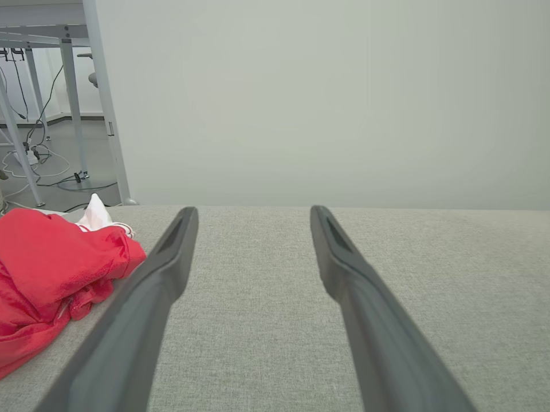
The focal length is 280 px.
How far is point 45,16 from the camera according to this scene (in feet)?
1.991

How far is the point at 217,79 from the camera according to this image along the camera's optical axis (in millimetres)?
599

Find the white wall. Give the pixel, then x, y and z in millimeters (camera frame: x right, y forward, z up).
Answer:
(335, 103), at (134, 636, 232)

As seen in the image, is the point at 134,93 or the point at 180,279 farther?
the point at 134,93

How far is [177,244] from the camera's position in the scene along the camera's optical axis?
81 mm

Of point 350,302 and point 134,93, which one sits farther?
point 134,93

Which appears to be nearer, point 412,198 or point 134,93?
point 134,93

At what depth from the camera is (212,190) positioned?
2.404ft

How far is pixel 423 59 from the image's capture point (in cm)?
59.9

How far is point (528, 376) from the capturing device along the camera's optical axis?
0.808 feet

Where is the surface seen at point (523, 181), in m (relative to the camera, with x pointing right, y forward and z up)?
(0.620, 0.746, 0.062)

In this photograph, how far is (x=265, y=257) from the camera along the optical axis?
355 millimetres

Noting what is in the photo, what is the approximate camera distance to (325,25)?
56.0cm

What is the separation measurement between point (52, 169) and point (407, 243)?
6.405 feet

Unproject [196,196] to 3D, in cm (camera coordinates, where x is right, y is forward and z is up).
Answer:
(-21.6, 74.0, 2.6)

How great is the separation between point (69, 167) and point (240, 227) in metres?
1.704

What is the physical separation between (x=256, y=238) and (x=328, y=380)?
0.199 metres

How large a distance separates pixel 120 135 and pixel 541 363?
2.622 ft
